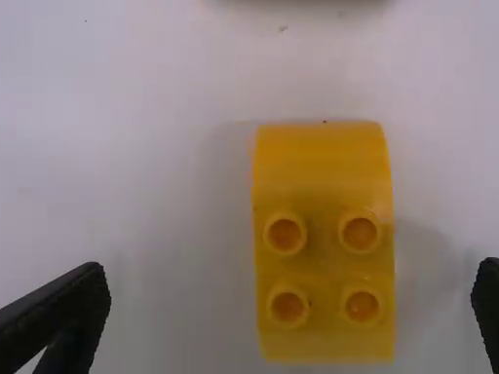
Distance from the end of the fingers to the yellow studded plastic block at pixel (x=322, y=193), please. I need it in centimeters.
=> Roughly 2.7 centimeters.
